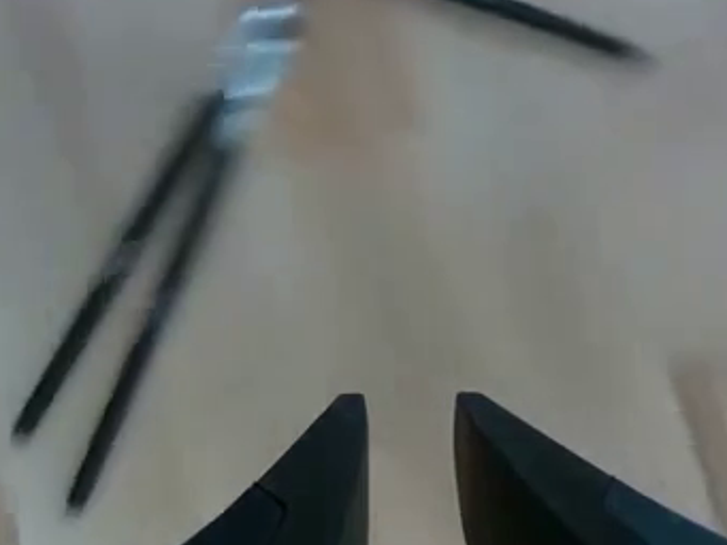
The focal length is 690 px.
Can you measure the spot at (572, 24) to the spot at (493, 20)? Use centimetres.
Approximately 2.1 cm.
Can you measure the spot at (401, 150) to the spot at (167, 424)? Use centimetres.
Approximately 9.5 cm.
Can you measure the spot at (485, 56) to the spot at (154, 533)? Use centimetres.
Approximately 15.3 cm.
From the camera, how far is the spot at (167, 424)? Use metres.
Around 0.178 m.
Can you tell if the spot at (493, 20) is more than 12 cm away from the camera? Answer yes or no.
Yes
